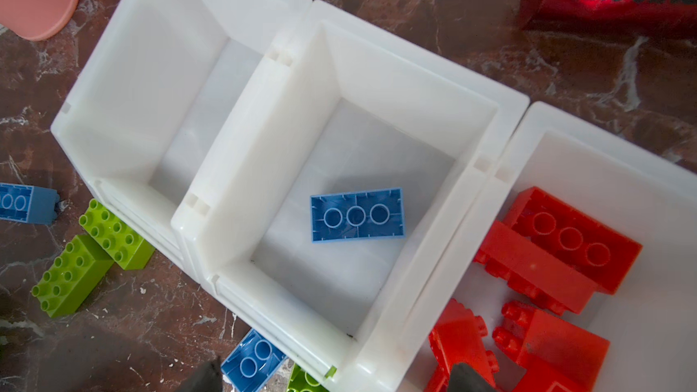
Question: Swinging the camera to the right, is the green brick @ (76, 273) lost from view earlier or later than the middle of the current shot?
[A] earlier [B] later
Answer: [A]

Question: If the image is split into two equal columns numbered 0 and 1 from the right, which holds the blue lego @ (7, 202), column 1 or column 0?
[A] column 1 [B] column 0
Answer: [A]

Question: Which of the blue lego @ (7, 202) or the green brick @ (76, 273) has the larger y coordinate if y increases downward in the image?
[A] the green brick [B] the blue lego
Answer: [A]

